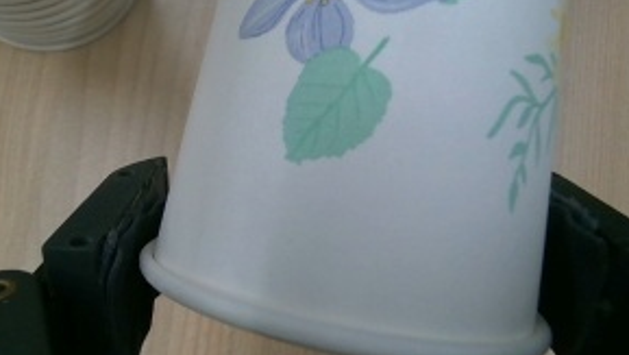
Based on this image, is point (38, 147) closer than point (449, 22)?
No

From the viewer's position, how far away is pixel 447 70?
6.3cm

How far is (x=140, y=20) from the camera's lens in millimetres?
184

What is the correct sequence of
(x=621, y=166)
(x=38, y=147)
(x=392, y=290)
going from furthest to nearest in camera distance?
(x=621, y=166) > (x=38, y=147) > (x=392, y=290)

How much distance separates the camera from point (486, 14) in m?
0.064

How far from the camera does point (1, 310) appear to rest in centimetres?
5.7

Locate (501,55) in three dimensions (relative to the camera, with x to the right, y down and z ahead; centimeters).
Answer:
(2.5, -1.6, 6.5)

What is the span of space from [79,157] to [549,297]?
161 millimetres

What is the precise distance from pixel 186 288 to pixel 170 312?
0.390 feet

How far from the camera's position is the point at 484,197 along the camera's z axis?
6.3 cm

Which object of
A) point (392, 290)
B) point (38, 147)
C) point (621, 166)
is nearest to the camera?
point (392, 290)

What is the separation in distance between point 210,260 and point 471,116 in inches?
1.56

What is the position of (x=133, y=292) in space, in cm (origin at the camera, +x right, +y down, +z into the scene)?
(-2.9, 1.8, 7.3)

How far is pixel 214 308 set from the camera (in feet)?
0.199

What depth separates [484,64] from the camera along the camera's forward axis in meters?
0.064

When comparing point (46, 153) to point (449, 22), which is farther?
point (46, 153)

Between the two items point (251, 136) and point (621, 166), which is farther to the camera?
point (621, 166)

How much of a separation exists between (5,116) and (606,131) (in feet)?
0.804

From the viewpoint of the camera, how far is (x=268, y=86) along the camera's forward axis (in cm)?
6.5

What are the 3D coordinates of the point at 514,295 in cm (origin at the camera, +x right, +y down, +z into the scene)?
(2.7, 1.6, 6.6)

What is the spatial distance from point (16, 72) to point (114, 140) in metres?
0.046

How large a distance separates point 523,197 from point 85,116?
16.2 centimetres

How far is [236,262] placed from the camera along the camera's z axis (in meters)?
0.062
